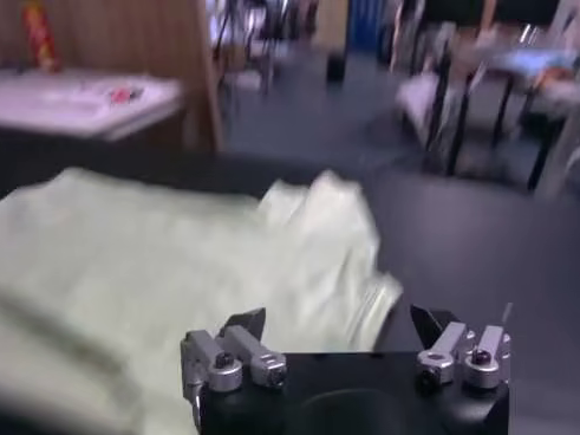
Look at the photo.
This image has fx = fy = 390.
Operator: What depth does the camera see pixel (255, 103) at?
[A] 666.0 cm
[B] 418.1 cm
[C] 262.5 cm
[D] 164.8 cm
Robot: B
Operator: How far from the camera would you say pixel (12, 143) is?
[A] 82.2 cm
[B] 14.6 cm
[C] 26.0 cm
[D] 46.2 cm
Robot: A
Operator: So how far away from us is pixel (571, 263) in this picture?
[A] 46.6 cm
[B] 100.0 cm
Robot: A
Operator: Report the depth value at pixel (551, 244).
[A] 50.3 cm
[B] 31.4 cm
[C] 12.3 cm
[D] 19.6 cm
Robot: A
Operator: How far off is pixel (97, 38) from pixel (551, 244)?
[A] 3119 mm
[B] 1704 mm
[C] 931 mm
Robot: B
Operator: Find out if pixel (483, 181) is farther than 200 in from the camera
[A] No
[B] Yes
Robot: A
